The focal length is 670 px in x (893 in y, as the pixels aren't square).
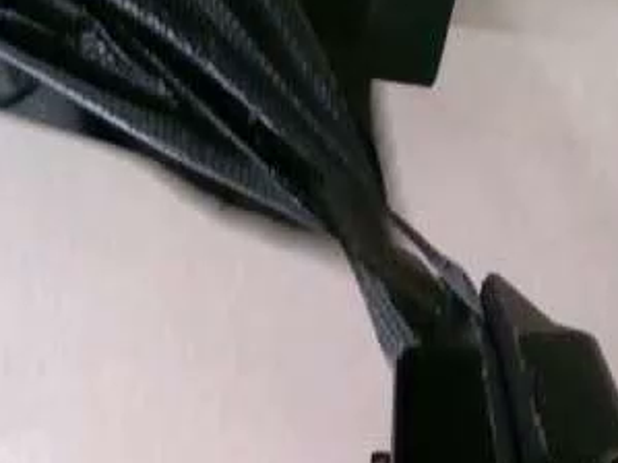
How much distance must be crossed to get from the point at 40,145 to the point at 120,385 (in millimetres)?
158

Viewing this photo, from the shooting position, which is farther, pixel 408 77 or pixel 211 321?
pixel 211 321

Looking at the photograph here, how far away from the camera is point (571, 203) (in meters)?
0.436

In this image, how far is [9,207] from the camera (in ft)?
1.244

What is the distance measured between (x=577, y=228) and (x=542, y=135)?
0.266 ft

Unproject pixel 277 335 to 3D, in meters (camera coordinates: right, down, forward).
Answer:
(-0.020, 0.054, 0.467)

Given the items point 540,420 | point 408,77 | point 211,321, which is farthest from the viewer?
point 211,321

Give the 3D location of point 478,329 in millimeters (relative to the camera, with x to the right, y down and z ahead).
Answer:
(33, 14, 127)

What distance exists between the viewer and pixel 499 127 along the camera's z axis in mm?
392

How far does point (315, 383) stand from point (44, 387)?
0.182 meters

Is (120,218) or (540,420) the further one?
(120,218)

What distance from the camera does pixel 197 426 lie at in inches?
20.24

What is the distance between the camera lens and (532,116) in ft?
1.280

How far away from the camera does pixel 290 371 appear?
49.2 cm

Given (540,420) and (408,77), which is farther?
(408,77)

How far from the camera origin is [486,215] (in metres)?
0.432

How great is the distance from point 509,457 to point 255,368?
0.397 m

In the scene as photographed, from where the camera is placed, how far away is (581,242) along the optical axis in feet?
1.516

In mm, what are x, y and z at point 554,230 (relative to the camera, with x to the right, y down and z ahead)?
(171, -1, 451)

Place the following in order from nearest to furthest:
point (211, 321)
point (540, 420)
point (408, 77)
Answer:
point (540, 420) → point (408, 77) → point (211, 321)

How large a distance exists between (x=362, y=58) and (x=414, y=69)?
27 millimetres

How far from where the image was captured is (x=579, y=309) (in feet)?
1.658
